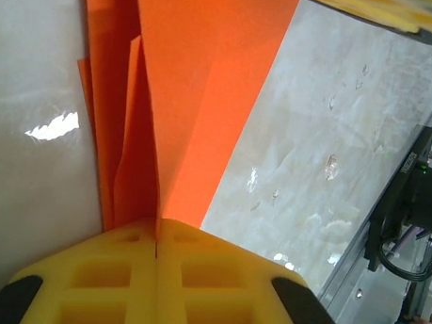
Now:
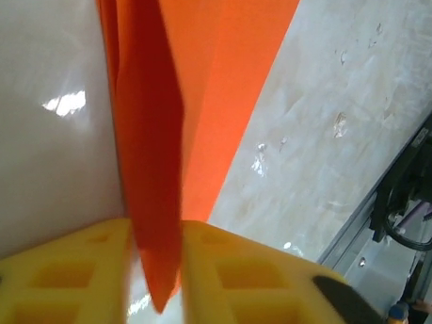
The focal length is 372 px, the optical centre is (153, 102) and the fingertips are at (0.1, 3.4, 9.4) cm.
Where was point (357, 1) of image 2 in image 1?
[343, 48]
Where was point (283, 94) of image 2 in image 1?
[274, 151]
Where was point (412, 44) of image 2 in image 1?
[397, 75]
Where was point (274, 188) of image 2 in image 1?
[269, 241]
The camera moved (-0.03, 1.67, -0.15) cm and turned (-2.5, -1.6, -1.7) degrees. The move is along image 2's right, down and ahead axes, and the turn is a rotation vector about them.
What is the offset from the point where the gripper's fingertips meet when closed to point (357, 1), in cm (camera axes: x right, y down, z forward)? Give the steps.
In image 1: (343, 48)
Lens distortion: small
With the camera's turn undone = (343, 48) rotated by (2.5, 1.6, 1.7) degrees = (360, 36)
Disparity in y = 36 − 1 = 35 px
Pixels from centre = 36 − 102 = -66 px
Depth = (focal length × move down − pixels from centre × move ahead) / disparity = (372 × 1.67 − (-66) × (-0.15)) / 35 = (621.24 − 9.9) / 35 = 611.34 / 35 = 17.5 cm
Right of the camera = (x − centre x) × depth / focal length = (357 − 153) × 17.5 / 372 = 9.6 cm
Down from the camera = (y − centre y) × depth / focal length = (1 − 102) × 17.5 / 372 = -4.8 cm
Offset = (right, down, depth) − fingertips = (9.6, -4.8, 17.5) − (0.1, 3.4, 9.4) = (9.5, -8.2, 8.1) cm
Between the fingers? no
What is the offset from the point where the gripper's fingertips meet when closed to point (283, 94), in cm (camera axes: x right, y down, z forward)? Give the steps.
In image 1: (274, 151)
Lens distortion: small
With the camera's turn undone = (274, 151) rotated by (2.5, 1.6, 1.7) degrees = (284, 139)
Disparity in y = 139 − 94 = 45 px
Pixels from centre = 139 − 102 = 37 px
Depth = (focal length × move down − pixels from centre × move ahead) / disparity = (372 × 1.67 − 37 × (-0.15)) / 45 = (621.24 − (-5.55)) / 45 = 626.79 / 45 = 13.9 cm
Right of the camera = (x − centre x) × depth / focal length = (283 − 153) × 13.9 / 372 = 4.9 cm
Down from the camera = (y − centre y) × depth / focal length = (94 − 102) × 13.9 / 372 = -0.3 cm
Offset = (right, down, depth) − fingertips = (4.9, -0.3, 13.9) − (0.1, 3.4, 9.4) = (4.8, -3.7, 4.5) cm
Between the fingers? no
